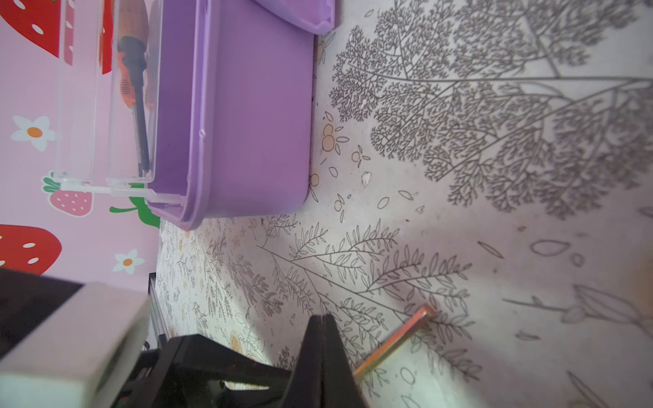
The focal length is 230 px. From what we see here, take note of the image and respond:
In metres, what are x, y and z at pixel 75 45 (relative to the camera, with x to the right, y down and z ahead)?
(-0.490, -0.286, 0.451)

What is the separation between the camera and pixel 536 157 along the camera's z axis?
2.90 inches

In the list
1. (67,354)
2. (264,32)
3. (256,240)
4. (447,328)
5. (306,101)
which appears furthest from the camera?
(256,240)

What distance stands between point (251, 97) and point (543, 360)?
0.494 ft

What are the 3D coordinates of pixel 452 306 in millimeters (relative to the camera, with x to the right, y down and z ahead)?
(51, 39, 90)

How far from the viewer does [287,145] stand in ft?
0.449

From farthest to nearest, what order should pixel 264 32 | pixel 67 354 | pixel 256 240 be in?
pixel 256 240 → pixel 264 32 → pixel 67 354

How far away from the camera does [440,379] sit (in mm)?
92

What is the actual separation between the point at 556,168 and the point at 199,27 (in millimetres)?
142

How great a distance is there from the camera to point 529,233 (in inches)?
2.92

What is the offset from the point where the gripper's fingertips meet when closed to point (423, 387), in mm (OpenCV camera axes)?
(44, 24, 2)

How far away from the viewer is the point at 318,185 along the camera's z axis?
149 millimetres

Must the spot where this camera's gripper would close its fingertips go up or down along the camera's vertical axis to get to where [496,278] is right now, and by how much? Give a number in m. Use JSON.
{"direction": "up", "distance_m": 0.024}

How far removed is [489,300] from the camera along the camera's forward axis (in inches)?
3.19

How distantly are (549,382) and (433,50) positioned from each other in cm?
11.8

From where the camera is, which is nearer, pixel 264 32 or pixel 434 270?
pixel 434 270

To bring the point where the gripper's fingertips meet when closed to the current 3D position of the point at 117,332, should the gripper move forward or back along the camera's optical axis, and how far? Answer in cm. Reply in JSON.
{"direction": "back", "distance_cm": 2.0}

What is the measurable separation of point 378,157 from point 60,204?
69.7cm

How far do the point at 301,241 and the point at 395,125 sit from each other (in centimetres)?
9.3

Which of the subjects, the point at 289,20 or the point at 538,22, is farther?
the point at 289,20

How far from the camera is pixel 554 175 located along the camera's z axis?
0.231ft

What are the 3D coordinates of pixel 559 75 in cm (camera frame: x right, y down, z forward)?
(7.3, -3.6, 7.0)

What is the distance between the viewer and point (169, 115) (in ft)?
0.578

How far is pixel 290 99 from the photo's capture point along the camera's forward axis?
0.137 metres

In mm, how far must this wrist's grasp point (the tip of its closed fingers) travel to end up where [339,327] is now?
43

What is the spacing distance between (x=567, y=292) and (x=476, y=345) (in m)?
0.033

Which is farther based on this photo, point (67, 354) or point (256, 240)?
point (256, 240)
